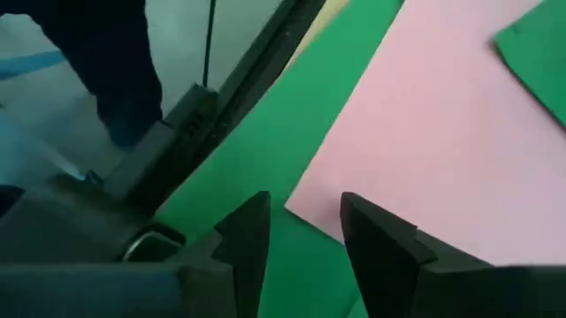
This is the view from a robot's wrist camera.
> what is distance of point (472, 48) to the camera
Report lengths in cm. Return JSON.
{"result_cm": 16.7}
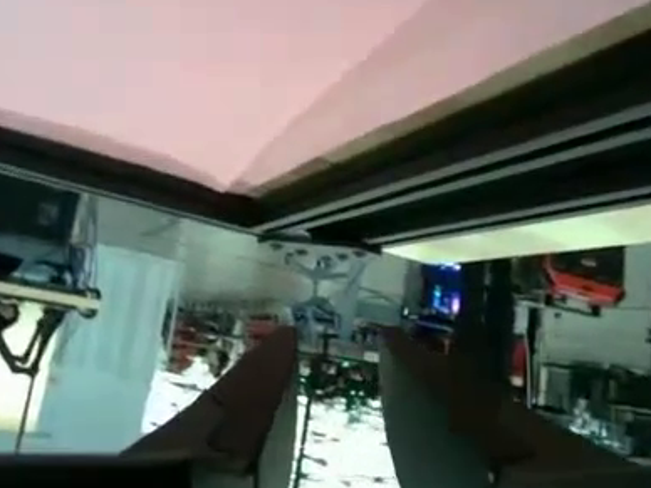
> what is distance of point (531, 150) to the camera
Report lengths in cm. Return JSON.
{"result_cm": 18.3}
